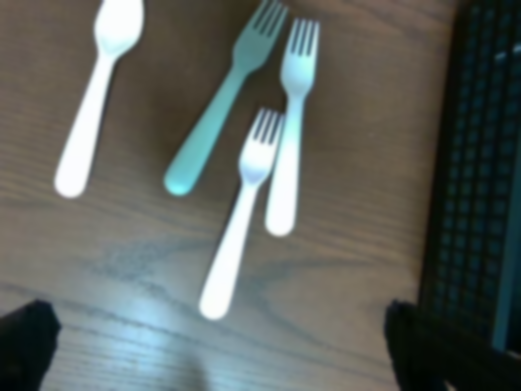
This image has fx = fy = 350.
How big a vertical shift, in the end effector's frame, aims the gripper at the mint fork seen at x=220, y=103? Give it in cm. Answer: 1.8 cm up
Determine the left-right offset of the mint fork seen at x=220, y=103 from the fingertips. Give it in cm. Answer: 0.3 cm to the right
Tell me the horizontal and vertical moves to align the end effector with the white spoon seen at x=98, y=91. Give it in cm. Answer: 8.8 cm to the left, then 2.7 cm up
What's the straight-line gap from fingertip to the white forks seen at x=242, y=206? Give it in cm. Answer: 17.5 cm
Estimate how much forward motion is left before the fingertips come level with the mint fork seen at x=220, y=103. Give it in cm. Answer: 19.8 cm
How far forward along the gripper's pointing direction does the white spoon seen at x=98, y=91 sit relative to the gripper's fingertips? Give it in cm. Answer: 19.6 cm
